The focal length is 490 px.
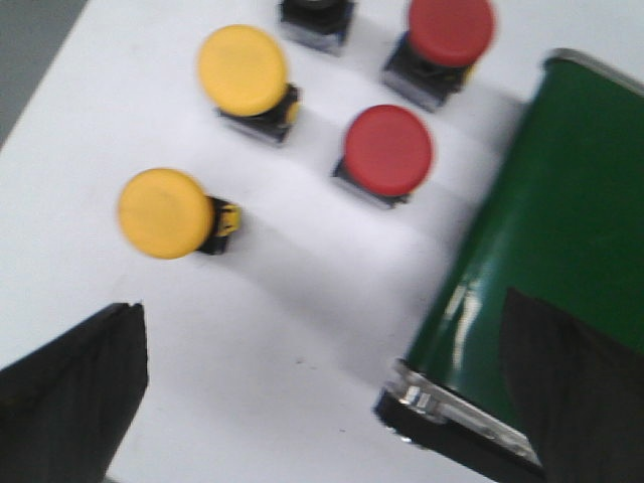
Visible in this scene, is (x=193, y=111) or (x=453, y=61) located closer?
(x=453, y=61)

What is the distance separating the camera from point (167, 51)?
0.282 metres

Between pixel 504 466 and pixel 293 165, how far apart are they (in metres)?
0.177

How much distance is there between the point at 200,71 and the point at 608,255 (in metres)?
0.185

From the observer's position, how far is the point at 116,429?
0.094 m

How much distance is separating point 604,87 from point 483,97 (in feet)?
0.253

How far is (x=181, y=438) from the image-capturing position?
26.8 centimetres

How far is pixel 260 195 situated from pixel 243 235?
0.024m

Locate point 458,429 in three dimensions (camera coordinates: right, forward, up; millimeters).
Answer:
(56, 207, -87)

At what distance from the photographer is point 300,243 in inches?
10.83

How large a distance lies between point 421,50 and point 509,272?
0.100 m

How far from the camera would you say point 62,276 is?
27.3 cm

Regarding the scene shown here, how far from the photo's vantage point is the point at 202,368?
10.63 inches

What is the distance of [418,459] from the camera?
10.53 inches

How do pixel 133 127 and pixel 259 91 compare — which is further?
pixel 133 127

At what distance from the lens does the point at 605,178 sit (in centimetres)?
20.9

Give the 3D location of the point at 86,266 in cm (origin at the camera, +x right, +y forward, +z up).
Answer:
(-13.0, 27.3, -2.6)

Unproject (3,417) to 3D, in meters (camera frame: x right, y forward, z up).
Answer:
(-0.041, 0.064, -0.025)

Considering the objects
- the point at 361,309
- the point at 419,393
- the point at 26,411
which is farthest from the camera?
the point at 361,309

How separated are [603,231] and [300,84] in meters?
0.171

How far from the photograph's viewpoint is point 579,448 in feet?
0.270

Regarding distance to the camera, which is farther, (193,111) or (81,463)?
(193,111)

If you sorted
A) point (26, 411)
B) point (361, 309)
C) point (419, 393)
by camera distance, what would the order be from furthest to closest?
point (361, 309), point (419, 393), point (26, 411)
